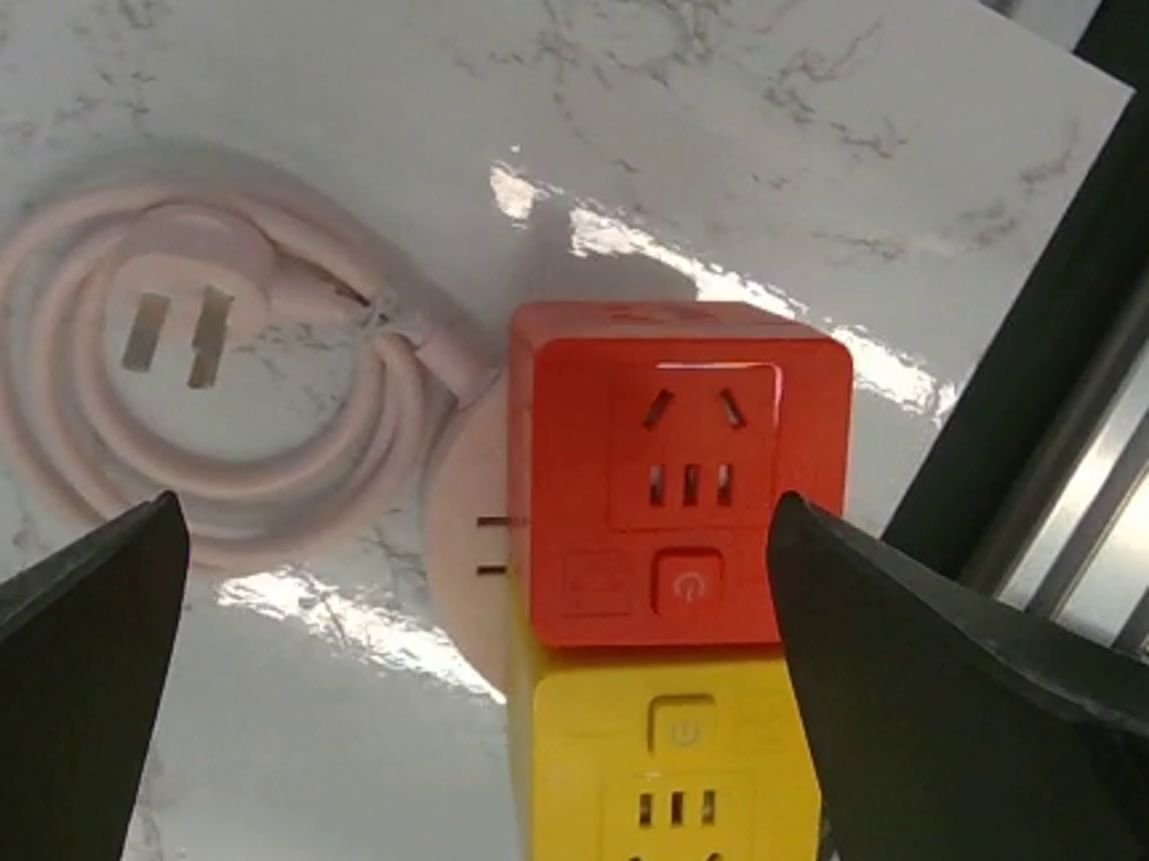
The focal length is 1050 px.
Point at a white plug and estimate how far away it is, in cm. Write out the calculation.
Pixel: (470, 550)
Opposite edges: (467, 409), (467, 659)
Size in the image = 659 - 409 = 250 px
Actual size ~ 6.5 cm
Distance = focal length * actual size / size in the image = 1050 * 6.5 / 250 = 27.3 cm
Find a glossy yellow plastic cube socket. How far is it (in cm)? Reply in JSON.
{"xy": [665, 779], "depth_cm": 20.4}
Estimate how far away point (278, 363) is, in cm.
27.3
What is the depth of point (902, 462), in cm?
28.8
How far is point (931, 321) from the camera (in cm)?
28.0
